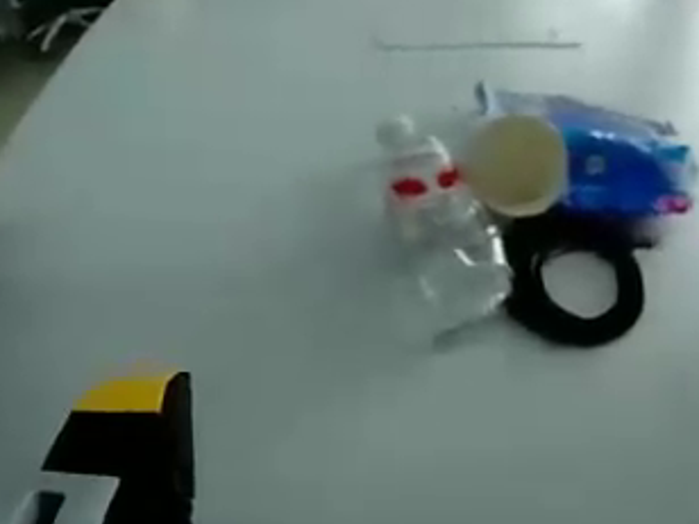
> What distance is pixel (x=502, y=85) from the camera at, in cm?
~49 cm
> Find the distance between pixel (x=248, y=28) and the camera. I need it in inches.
~23 in
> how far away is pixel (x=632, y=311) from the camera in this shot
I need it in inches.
~11 in
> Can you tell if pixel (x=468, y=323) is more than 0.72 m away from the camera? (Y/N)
N
